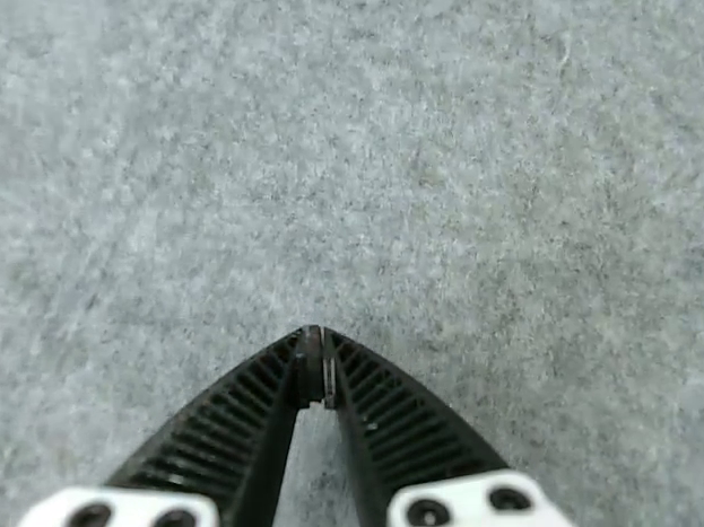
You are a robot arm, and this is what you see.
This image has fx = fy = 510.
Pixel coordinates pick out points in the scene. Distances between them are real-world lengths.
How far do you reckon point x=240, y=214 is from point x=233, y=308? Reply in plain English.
I'd say 3.0cm.
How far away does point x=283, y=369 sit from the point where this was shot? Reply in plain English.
Roughly 11.3cm.
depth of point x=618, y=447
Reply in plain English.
Maybe 15.3cm.
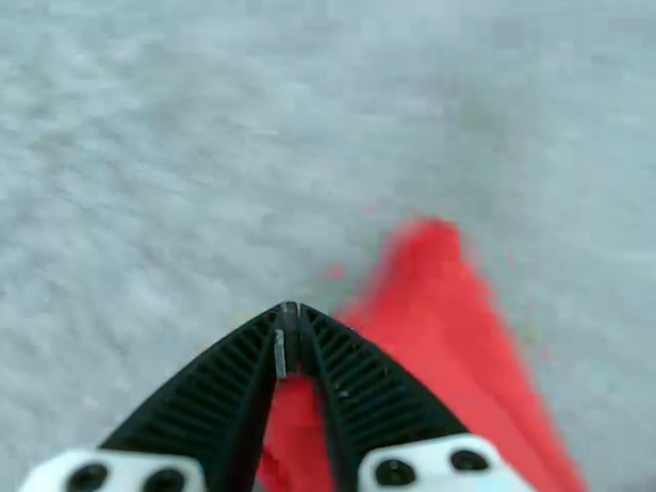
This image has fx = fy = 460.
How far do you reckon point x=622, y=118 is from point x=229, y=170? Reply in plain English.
I'd say 15.0cm.
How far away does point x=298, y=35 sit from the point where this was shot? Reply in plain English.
Roughly 14.3cm.
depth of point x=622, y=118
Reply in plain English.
Maybe 17.9cm.
